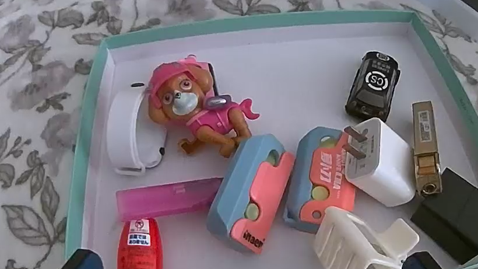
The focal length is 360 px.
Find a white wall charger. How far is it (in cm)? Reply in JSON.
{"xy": [379, 165], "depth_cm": 19.7}
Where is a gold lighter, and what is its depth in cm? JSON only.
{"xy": [426, 145], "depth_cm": 21.3}
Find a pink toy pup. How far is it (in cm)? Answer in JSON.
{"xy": [196, 107], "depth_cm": 23.5}
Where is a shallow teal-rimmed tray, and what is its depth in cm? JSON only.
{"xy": [452, 84], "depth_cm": 26.2}
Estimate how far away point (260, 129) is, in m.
0.267
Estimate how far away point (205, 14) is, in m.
0.347
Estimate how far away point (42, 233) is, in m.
0.230
